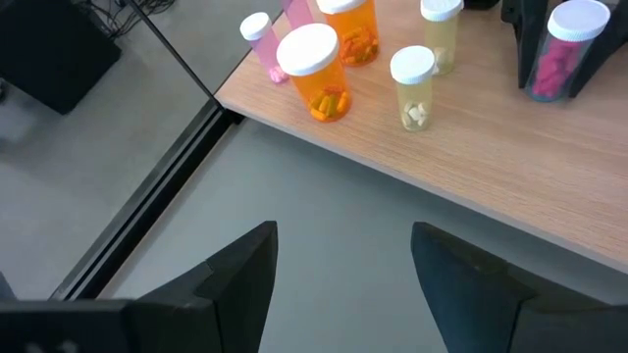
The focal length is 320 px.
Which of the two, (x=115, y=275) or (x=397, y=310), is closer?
(x=397, y=310)

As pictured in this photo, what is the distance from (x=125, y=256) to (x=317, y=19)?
1.057 feet

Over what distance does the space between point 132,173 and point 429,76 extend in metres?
1.848

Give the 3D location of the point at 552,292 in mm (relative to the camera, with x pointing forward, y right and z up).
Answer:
(60, 45, -22)

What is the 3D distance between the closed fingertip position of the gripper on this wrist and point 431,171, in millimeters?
135

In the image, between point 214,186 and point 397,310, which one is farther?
point 214,186

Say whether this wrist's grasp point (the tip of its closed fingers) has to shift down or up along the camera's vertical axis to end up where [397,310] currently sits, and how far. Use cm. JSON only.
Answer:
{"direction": "down", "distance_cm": 7.6}

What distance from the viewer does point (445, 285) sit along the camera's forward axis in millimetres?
83

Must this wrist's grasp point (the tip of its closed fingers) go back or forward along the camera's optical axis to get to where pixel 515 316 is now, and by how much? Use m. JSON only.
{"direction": "back", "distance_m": 0.051}

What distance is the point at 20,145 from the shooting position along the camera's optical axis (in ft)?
7.191

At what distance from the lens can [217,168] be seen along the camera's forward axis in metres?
0.347

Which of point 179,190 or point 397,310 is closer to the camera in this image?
point 397,310

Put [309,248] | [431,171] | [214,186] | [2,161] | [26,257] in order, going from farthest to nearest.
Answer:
[2,161] → [26,257] → [214,186] → [309,248] → [431,171]

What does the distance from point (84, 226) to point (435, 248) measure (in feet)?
6.572

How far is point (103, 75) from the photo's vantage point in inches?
86.76

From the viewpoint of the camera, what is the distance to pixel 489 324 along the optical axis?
0.216ft

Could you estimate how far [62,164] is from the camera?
6.386 ft

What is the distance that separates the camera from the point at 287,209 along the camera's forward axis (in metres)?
0.296

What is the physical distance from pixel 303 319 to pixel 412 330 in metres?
0.082

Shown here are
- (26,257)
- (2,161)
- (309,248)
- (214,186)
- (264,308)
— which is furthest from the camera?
(2,161)

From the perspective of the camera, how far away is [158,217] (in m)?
0.342

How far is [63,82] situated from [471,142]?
2.588 m

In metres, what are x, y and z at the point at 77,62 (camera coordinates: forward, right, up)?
(2.045, -1.560, 0.762)

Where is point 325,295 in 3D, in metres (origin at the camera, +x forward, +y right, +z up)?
(0.250, 0.007, -0.092)

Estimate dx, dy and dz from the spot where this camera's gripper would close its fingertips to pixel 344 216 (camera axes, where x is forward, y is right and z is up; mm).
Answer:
(166, 14, -13)

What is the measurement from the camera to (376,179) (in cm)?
28.3

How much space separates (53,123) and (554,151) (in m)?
2.828
